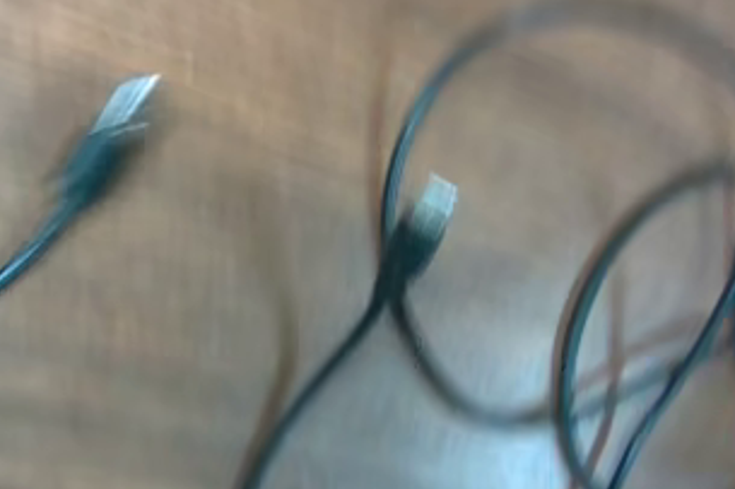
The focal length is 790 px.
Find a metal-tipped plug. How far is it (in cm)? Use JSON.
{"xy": [112, 138], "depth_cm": 17.9}
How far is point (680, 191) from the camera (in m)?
0.25
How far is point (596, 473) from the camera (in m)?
0.24
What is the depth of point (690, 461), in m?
0.25
